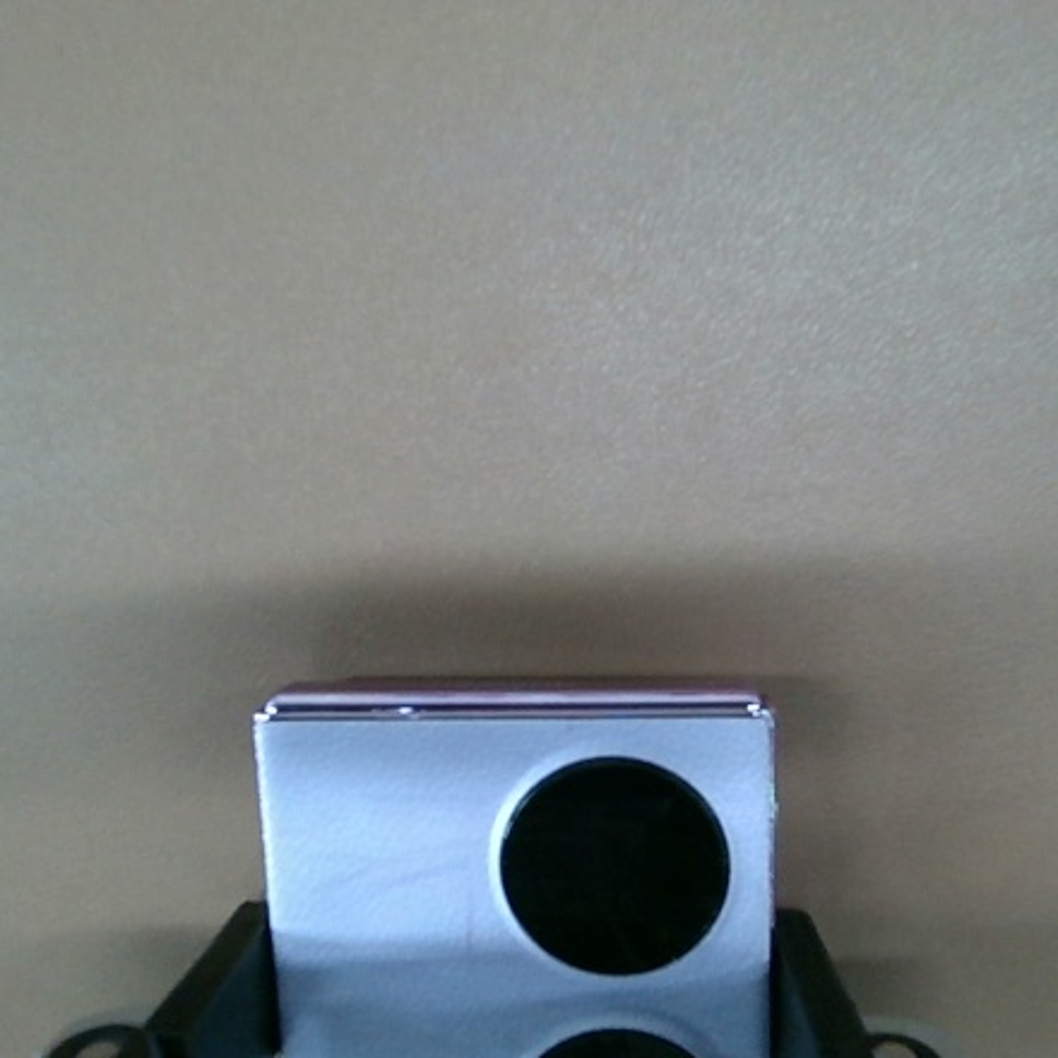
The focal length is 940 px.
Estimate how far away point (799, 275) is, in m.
0.135
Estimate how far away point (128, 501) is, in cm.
14.7
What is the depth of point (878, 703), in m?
0.141
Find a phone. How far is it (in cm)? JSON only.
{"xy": [520, 876], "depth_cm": 12.9}
